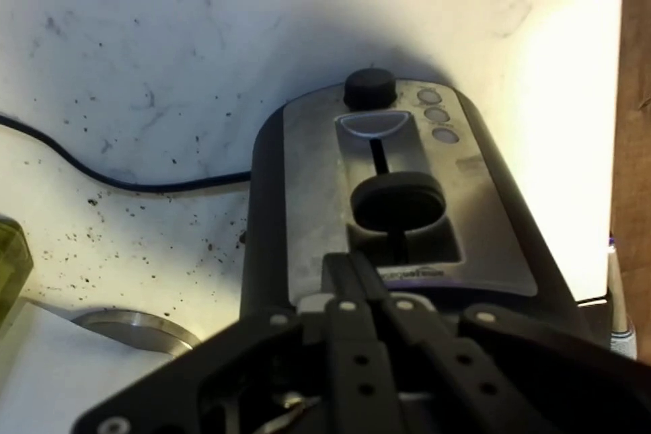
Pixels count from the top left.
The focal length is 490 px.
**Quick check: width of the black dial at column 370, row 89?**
about 1 inch

